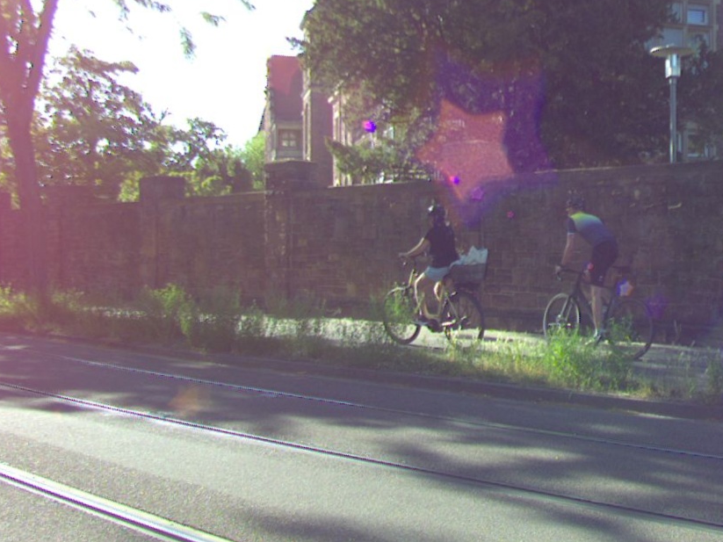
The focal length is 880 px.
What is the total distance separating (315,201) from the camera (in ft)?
53.1

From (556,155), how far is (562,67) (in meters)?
2.38

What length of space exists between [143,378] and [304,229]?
598 centimetres

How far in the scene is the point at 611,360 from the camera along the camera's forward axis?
8169mm

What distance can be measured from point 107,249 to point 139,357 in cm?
985

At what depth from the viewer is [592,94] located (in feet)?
57.3

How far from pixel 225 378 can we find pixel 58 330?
6.10 metres

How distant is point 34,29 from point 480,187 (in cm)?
809

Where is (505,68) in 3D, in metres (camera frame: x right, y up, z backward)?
(2.89, 3.97, -17.29)

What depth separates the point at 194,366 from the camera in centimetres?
1187

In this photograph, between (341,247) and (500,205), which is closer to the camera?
(500,205)

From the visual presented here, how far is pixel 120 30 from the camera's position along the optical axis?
21480mm

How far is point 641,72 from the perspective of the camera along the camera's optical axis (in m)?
17.6

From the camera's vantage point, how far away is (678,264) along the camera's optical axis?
10.6 metres

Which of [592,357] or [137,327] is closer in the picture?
[592,357]

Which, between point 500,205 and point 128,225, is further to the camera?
point 128,225

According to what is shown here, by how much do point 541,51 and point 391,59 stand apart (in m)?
3.58

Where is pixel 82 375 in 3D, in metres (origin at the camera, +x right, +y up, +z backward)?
(-3.23, -1.20, -11.47)

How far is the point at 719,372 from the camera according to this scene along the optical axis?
8.39 meters

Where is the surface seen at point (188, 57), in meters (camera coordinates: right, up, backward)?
(-3.81, 4.74, -20.94)

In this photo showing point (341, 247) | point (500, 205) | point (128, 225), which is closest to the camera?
point (500, 205)

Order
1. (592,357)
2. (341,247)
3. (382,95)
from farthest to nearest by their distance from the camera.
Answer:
(382,95)
(341,247)
(592,357)

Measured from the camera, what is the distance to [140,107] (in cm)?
4796
